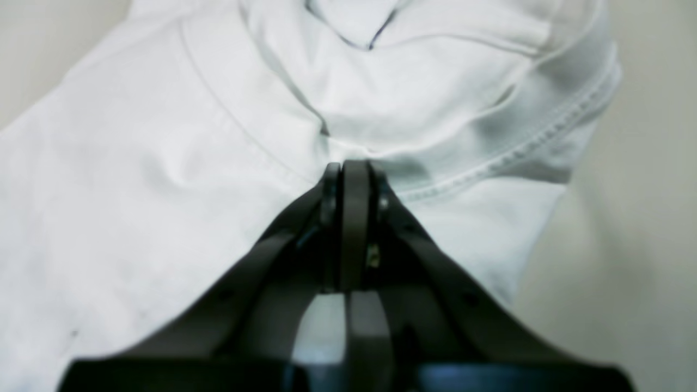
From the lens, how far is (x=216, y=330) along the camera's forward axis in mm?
53

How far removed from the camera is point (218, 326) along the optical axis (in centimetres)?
5.4

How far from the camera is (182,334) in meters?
0.052

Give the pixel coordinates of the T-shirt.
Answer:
(164, 164)
